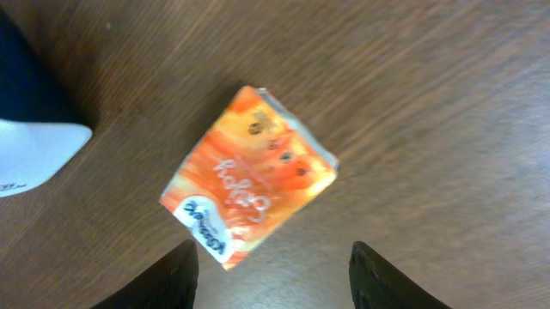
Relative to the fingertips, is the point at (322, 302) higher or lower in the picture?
lower

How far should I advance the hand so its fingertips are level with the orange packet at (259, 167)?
0.034 metres

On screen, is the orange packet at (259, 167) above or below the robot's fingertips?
above

